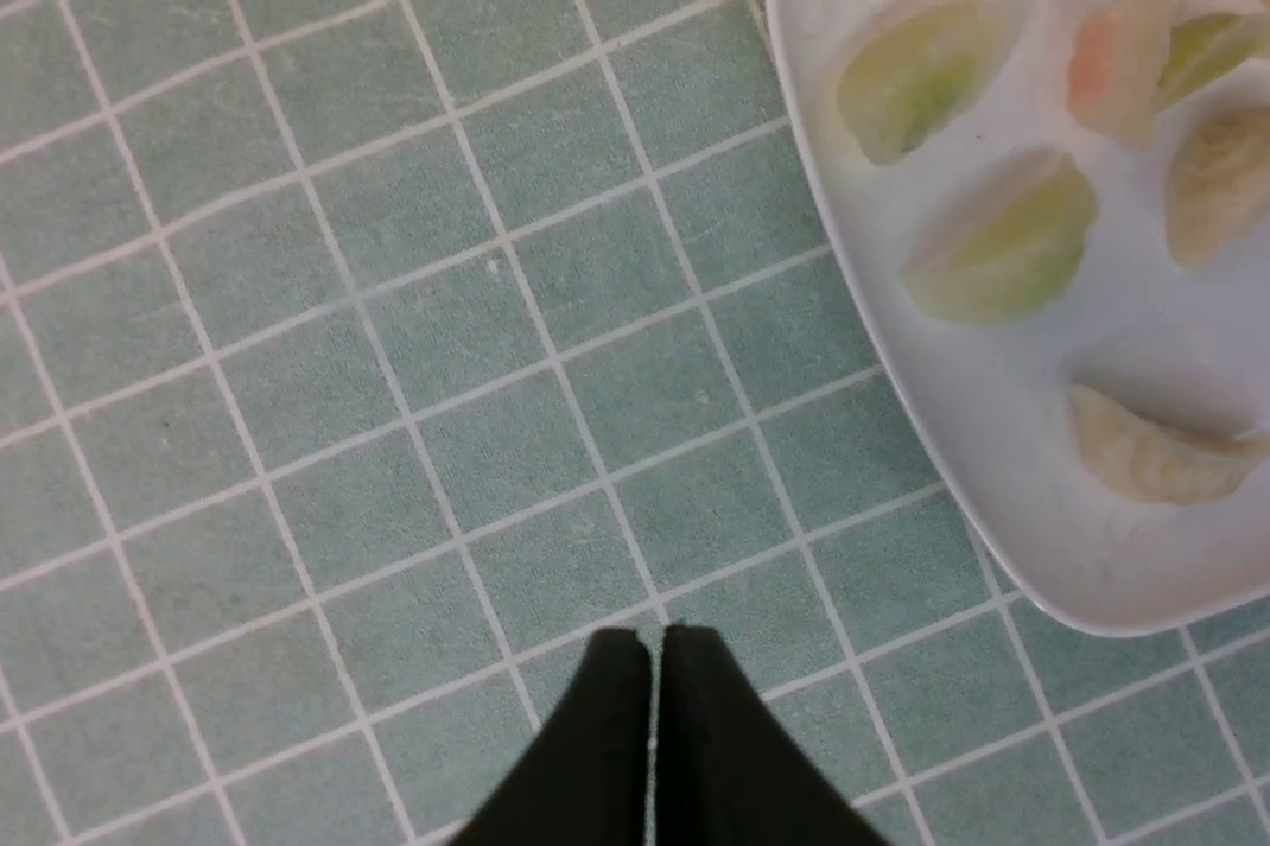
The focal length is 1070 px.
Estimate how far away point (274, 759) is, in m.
0.319
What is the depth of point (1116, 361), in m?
0.305
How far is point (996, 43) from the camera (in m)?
0.307
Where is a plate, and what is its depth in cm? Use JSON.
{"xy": [1234, 348], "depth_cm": 30.9}
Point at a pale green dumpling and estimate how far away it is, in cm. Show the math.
Pixel: (1002, 271)
Opposite edges: (937, 317), (1096, 199)
Size in the image = sqrt((1096 - 937)**2 + (317 - 199)**2) = 198 px
True size ~ 5.6 cm
Depth = focal length * true size / size in the image = 1070 * 5.6 / 198 = 30.3 cm
